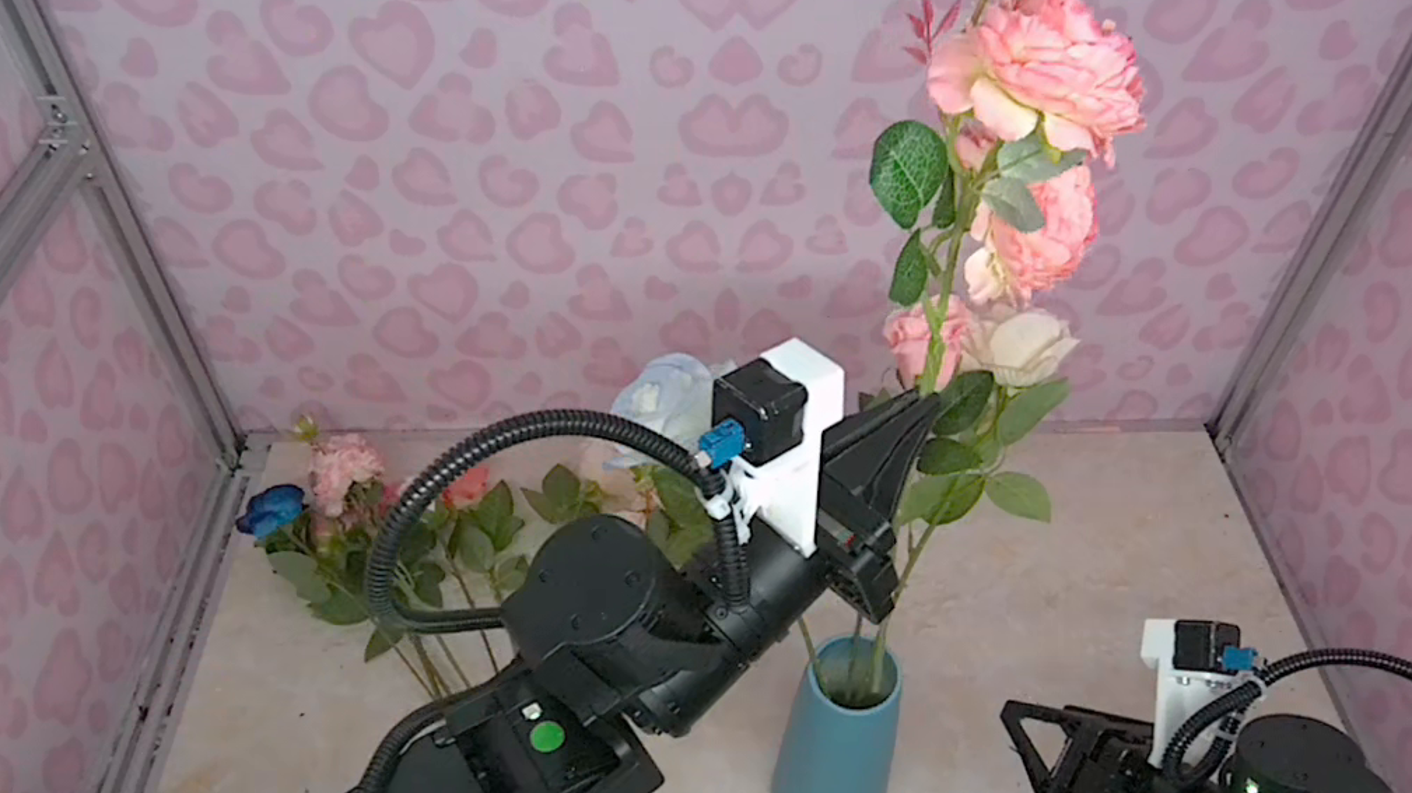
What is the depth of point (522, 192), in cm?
103.3
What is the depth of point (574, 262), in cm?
109.6
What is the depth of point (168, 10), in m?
0.895
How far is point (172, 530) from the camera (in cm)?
116.7
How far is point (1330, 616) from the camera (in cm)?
109.4
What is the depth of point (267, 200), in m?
1.037
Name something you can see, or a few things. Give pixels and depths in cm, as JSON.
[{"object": "pink peony flower stem", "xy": [342, 463], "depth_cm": 104.6}, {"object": "dark blue small flower", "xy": [276, 509], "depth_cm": 107.0}]
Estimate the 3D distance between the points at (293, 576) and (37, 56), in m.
0.505
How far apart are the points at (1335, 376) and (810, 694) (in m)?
0.712
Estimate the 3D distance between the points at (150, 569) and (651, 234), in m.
0.641
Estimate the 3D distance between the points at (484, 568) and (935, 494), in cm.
53.2
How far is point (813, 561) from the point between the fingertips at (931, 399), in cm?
10.6
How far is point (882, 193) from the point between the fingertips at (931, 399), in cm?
13.3
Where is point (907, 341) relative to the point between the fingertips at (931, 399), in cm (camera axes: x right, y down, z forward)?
2.2, -5.4, 15.2
